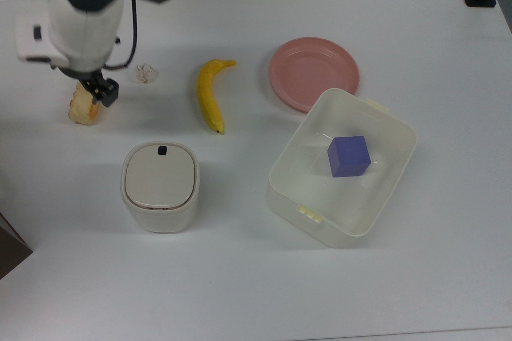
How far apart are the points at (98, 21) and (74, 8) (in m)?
0.030
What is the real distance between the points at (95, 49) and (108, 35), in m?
0.041
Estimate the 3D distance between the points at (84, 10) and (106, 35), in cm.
5.5
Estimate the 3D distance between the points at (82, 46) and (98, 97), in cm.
21.4
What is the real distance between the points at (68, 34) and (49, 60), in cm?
9.5
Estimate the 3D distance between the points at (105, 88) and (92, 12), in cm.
23.9
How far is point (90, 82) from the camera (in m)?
0.718
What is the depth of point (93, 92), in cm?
74.3
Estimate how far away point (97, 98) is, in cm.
75.8
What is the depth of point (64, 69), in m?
0.660
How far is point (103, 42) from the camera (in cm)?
55.2
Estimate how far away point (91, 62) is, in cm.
60.1
